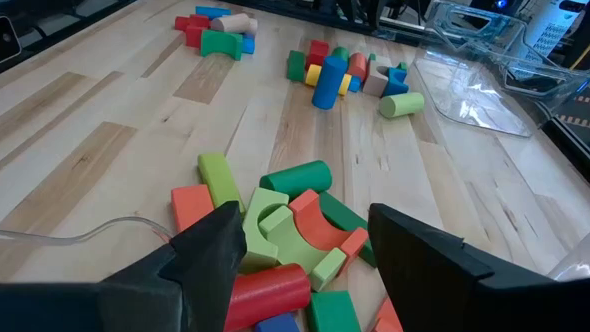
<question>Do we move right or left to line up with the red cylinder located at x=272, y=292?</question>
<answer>left</answer>
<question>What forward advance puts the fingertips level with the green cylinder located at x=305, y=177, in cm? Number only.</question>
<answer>16.5</answer>
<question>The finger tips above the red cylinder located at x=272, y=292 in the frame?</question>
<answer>yes</answer>
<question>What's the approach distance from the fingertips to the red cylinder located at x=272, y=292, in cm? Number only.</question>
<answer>6.2</answer>
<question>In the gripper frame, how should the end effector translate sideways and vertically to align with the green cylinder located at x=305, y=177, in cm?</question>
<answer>right by 1.3 / down by 6.0</answer>
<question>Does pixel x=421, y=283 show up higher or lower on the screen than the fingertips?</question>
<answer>lower</answer>
